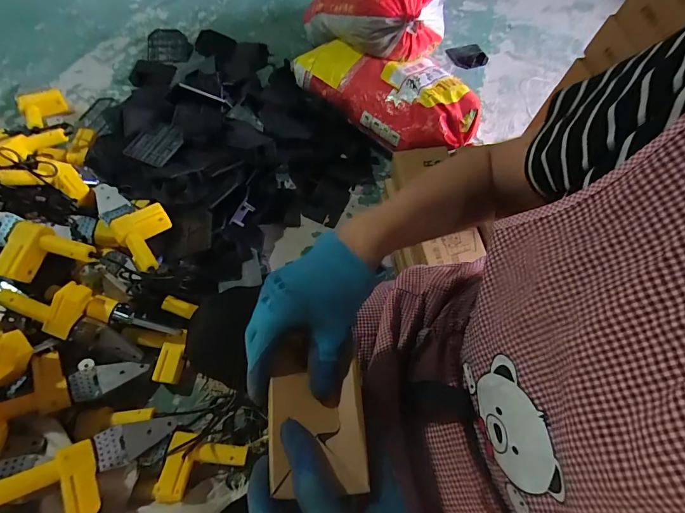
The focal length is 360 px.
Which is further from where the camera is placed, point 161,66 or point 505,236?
point 161,66

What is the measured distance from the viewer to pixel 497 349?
0.945ft

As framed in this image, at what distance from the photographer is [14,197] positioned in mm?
797

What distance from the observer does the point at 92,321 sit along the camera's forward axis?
730 mm

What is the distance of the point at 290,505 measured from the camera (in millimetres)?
249

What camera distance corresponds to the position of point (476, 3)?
1389 millimetres

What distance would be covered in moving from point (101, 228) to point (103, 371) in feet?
1.036

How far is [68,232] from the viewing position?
817 mm

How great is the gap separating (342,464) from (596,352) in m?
0.187

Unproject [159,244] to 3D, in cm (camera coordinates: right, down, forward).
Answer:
(-42.4, -2.9, 83.3)

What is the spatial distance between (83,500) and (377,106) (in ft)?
3.342

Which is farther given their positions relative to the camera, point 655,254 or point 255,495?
point 255,495

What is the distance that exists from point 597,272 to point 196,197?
82.9cm

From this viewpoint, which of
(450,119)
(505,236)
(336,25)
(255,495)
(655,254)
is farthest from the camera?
(336,25)

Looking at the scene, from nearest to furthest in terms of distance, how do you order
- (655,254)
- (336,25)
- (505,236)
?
(655,254) < (505,236) < (336,25)

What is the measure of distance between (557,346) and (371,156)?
91.4cm

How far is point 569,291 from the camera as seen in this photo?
0.791ft

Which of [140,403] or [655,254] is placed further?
[140,403]

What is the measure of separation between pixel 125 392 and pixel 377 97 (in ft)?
3.025

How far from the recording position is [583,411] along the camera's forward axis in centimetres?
21.6

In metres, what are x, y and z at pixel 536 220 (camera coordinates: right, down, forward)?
(0.151, -0.028, 0.279)

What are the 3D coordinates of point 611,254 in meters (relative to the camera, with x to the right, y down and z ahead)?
(0.169, -0.001, 0.226)

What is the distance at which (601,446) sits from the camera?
20.4 centimetres
